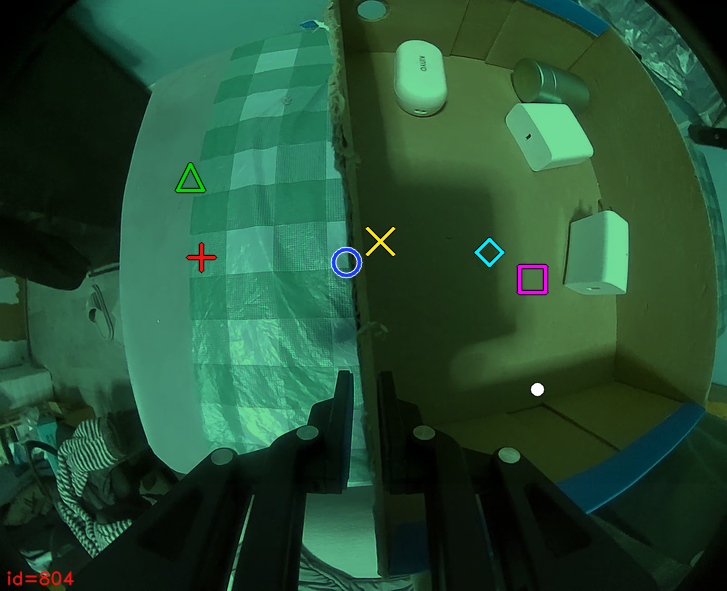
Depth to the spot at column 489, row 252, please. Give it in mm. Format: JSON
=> {"estimate_mm": 164}
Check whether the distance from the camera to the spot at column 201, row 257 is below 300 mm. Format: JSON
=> {"estimate": true}
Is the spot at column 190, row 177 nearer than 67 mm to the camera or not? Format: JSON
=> {"estimate": false}
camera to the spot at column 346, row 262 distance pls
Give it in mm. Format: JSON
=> {"estimate_mm": 165}
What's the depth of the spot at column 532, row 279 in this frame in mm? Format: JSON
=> {"estimate_mm": 165}
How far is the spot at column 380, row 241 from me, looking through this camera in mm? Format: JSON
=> {"estimate_mm": 164}
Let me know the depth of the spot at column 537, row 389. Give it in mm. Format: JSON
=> {"estimate_mm": 166}
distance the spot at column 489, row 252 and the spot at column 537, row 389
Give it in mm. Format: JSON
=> {"estimate_mm": 106}
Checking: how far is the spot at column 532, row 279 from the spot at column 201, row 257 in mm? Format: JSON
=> {"estimate_mm": 227}
